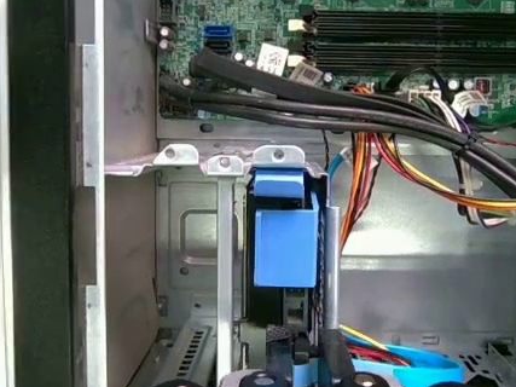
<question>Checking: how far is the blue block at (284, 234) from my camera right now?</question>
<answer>16.0 cm from the camera.</answer>
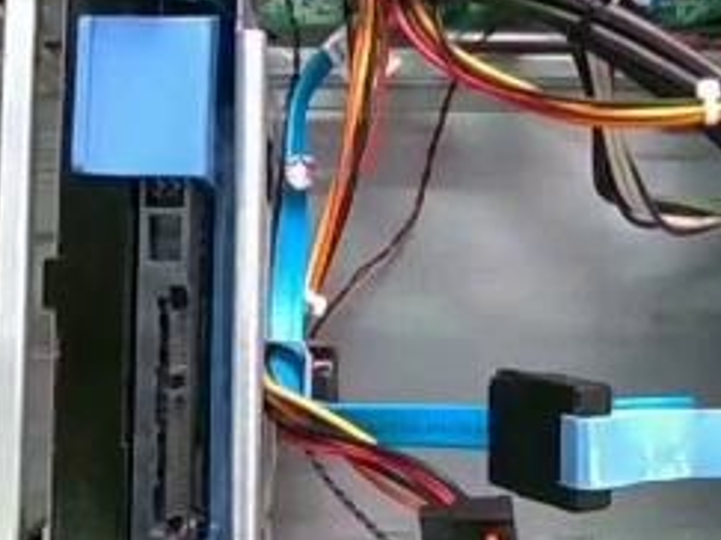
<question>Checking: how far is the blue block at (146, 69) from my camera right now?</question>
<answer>19.0 cm from the camera.</answer>
